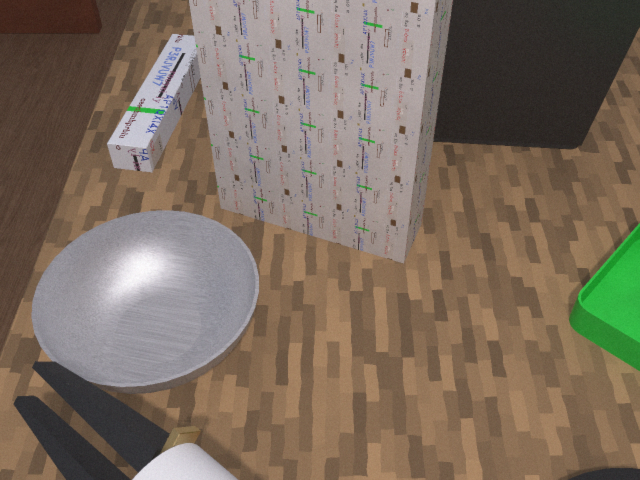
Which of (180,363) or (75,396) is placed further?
(180,363)

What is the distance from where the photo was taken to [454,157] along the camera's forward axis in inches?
30.68

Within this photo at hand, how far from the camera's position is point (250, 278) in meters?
0.607

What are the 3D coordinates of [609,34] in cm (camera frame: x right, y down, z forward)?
(25.8, -18.3, 63.5)

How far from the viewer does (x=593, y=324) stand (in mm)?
600

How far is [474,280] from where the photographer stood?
2.168ft

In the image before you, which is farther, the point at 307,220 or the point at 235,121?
the point at 307,220

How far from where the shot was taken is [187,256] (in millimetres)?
655

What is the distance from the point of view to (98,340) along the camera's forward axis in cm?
61.0

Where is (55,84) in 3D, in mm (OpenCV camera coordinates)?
(-797, -468, 2145)

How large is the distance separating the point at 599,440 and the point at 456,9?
1.241ft

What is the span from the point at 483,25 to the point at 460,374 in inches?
12.19

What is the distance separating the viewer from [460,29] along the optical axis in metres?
0.646

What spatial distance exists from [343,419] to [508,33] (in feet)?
1.220

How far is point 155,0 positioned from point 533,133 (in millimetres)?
574

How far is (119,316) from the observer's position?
0.630 meters

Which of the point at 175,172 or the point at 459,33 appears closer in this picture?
the point at 459,33
